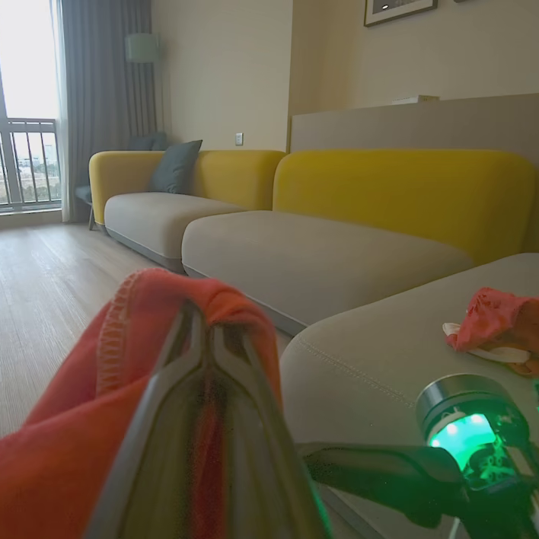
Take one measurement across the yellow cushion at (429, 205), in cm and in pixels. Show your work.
Physical size ≈ 110.5 cm
Edge pixels: (273, 201), (530, 208)
Size in pixels = √((530 - 273)² + (208 - 201)²) = 257 px
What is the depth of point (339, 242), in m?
1.282
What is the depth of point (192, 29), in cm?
305.1
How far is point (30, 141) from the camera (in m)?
3.576
